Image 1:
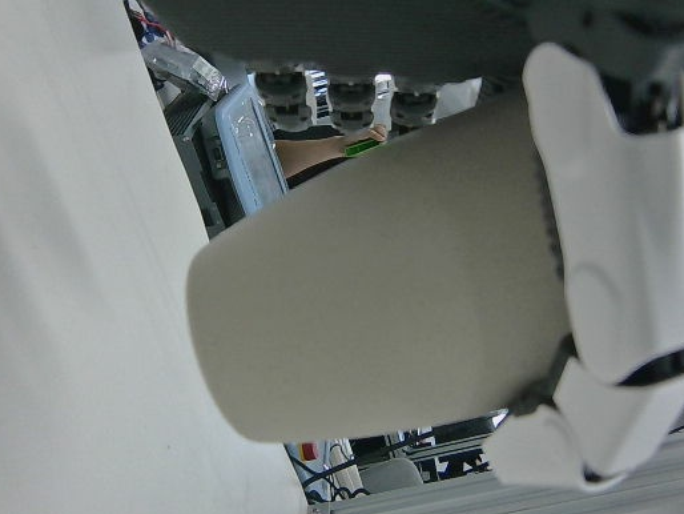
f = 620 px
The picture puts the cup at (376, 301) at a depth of 10.7 centimetres.
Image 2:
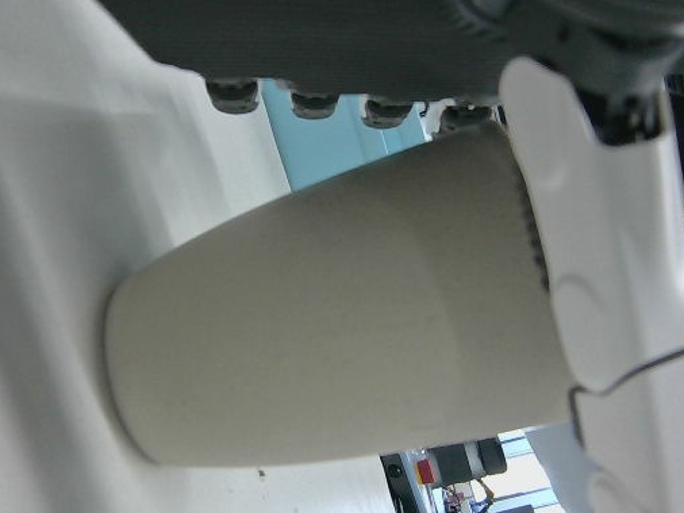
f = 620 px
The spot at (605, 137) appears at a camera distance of 7.2 centimetres.
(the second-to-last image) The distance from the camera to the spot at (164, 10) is 8.3 centimetres.
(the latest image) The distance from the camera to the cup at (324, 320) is 12.1 centimetres.
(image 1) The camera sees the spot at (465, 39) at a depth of 8.1 centimetres.
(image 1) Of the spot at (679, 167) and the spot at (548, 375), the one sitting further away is the spot at (548, 375).
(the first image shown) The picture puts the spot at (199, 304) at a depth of 12.6 centimetres.
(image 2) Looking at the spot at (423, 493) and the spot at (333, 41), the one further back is the spot at (423, 493).
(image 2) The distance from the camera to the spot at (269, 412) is 13.0 centimetres.
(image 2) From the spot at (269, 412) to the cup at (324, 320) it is 2.5 centimetres.
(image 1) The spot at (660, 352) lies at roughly 7.7 centimetres from the camera.
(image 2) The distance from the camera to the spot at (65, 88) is 17.0 centimetres.
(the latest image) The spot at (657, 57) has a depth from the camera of 6.6 centimetres.
